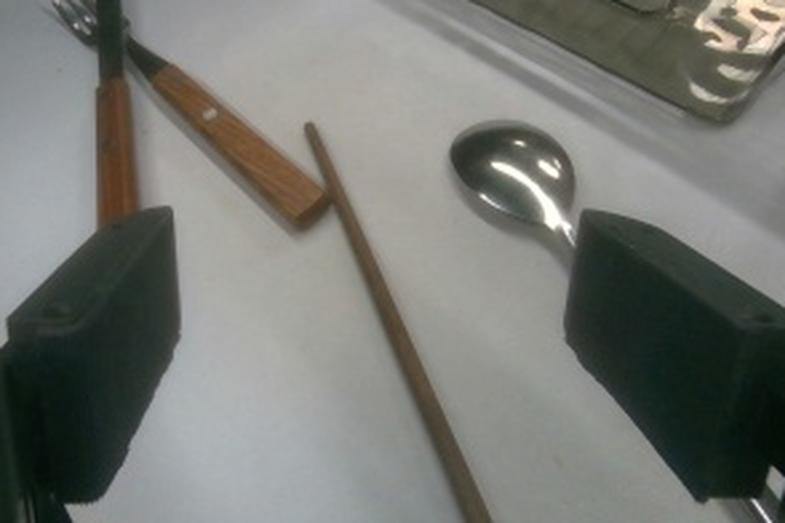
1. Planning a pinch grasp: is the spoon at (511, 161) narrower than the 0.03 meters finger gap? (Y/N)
N
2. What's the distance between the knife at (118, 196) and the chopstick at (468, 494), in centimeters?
14.9 centimeters
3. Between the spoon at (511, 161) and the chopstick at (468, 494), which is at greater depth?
the spoon
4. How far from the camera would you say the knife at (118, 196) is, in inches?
8.2 inches
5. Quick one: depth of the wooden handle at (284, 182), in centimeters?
20.5 centimeters
